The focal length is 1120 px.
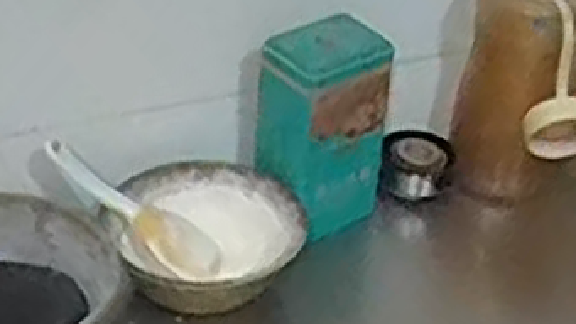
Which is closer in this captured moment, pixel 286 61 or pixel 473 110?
pixel 286 61

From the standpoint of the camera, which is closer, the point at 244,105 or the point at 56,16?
the point at 56,16

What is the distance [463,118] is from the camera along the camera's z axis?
962 mm

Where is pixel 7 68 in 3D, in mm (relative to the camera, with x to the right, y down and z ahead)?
(-208, -70, 840)

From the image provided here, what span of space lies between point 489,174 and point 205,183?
0.25 meters

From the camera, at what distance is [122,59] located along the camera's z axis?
86.9 cm

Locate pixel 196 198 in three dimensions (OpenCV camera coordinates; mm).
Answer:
(-74, 29, 915)

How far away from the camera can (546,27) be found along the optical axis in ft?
2.87

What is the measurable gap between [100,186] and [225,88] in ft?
0.42

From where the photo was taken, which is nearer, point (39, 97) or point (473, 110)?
point (39, 97)

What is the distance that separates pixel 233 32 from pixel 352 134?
4.91 inches

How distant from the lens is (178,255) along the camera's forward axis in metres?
0.87

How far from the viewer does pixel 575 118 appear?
89.4cm

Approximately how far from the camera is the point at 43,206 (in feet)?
2.90

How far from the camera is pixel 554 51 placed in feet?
2.89

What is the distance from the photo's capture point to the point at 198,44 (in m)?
0.89

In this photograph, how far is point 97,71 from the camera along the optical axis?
0.87 metres

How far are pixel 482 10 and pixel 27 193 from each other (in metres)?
0.39

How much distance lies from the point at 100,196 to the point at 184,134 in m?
0.09

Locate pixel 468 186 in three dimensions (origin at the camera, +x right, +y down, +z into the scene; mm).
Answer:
(159, 21, 982)

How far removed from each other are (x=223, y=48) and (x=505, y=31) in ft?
0.75
